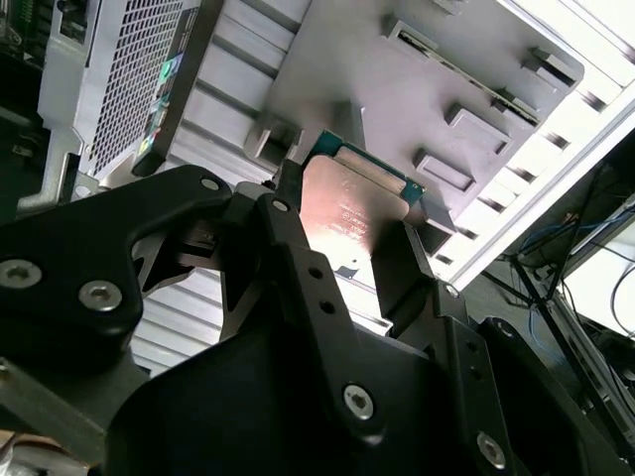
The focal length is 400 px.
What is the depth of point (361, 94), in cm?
33.1
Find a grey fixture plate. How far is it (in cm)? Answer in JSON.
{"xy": [349, 57], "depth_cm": 31.5}
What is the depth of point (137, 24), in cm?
20.1
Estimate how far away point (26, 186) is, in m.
0.286
